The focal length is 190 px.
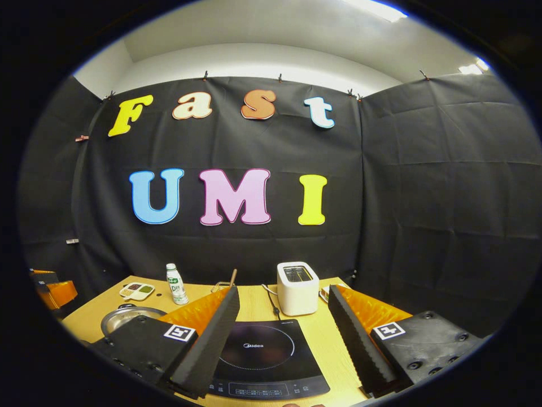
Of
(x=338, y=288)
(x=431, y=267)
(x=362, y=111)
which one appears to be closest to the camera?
(x=338, y=288)

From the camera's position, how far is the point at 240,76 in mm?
951

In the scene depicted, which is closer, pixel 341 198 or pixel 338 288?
pixel 338 288

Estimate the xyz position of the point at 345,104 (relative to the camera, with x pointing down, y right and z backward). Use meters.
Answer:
(-0.904, 0.576, -1.151)

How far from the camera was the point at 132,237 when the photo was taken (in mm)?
803

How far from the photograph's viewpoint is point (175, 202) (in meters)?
0.869

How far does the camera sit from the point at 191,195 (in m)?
0.900

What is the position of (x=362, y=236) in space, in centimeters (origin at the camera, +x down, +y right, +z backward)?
(26.1, 64.7, -115.6)

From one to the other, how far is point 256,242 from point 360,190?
804mm

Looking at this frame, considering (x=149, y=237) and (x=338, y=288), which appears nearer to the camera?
(x=338, y=288)

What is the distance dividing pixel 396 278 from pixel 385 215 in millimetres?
470

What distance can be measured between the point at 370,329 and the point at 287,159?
104.5 centimetres

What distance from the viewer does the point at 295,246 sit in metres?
1.020

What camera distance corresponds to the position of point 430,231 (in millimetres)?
675

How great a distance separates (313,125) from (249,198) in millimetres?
688

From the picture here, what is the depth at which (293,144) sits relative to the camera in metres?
1.050

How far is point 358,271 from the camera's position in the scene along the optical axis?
1131 millimetres

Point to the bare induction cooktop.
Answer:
[266, 353]
